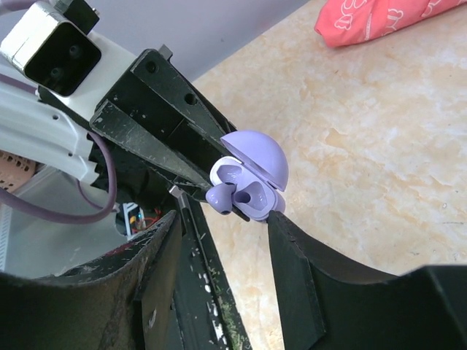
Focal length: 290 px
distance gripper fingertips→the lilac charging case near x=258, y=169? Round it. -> about 3 centimeters
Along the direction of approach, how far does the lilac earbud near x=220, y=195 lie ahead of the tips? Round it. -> about 1 centimeter
